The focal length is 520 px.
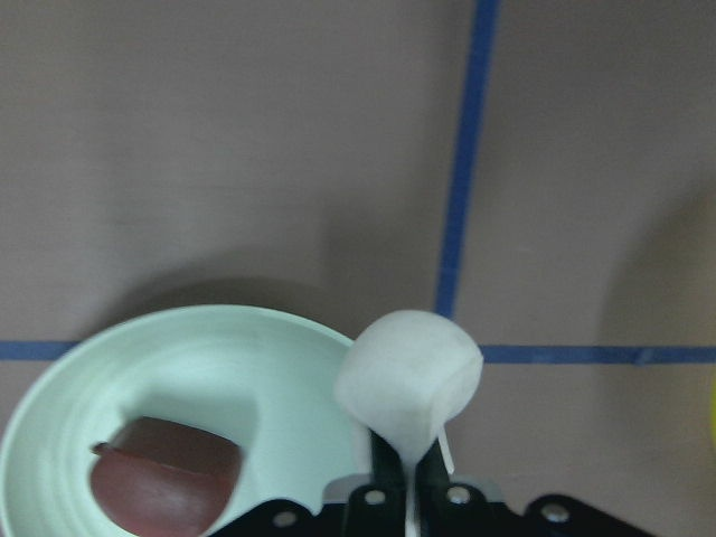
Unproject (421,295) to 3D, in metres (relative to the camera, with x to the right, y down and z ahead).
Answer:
(0.029, 0.012, 0.246)

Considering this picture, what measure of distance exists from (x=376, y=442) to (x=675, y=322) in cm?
19.4

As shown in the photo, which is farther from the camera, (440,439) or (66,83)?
(66,83)

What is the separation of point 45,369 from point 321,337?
0.133 meters

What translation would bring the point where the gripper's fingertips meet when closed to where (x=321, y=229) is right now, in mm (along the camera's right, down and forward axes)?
(-30, -76, 73)

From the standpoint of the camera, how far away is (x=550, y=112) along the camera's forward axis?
0.226 meters

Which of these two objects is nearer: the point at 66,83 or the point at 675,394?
the point at 66,83

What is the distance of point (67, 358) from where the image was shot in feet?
0.702

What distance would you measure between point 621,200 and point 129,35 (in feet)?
0.735

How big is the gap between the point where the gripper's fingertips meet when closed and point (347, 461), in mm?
111

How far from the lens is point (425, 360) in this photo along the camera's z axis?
15.1 centimetres

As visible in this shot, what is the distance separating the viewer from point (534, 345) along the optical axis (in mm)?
258

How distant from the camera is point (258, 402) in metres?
0.250

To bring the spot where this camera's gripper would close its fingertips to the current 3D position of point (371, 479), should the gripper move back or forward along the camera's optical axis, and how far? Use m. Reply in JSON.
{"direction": "back", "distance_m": 0.035}

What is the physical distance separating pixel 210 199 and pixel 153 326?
5.9cm

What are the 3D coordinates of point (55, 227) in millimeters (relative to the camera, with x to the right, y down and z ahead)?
(-133, -19, 225)

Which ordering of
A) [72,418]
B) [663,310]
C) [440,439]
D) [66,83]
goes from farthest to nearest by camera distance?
[663,310], [72,418], [66,83], [440,439]

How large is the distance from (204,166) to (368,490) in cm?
15.7

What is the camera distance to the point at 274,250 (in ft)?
0.770

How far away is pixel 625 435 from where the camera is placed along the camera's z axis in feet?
0.910

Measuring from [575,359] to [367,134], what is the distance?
0.153 metres

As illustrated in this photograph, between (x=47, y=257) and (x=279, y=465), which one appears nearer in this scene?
(x=47, y=257)

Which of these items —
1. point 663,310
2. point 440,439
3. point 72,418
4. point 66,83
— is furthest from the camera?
point 663,310

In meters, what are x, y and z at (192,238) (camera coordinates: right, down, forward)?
(-0.075, -0.014, 0.230)

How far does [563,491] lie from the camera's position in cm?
28.4

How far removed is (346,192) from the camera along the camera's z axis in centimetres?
23.0

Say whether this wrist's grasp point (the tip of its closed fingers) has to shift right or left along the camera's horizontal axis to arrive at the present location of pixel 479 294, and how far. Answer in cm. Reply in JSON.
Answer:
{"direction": "right", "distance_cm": 4.4}
